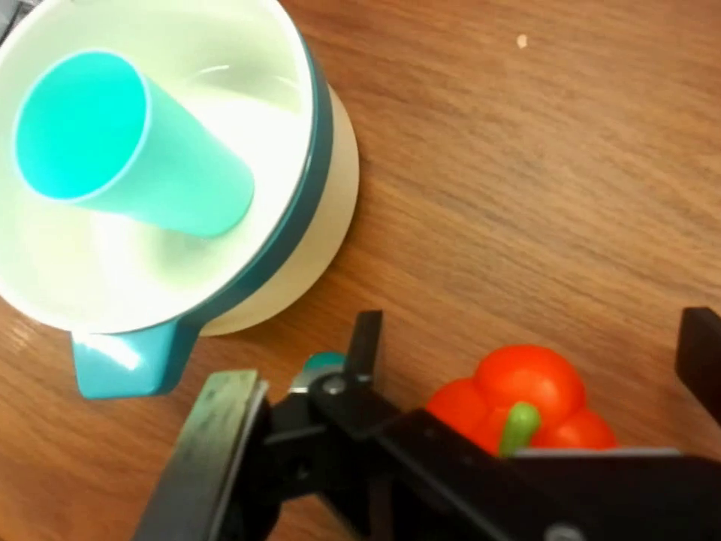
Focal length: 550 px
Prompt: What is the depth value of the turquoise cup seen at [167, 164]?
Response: Somewhere near 16.9 centimetres.

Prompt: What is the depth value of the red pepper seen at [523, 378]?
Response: Somewhere near 15.8 centimetres.

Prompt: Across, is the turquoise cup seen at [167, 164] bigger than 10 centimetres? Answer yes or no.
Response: no

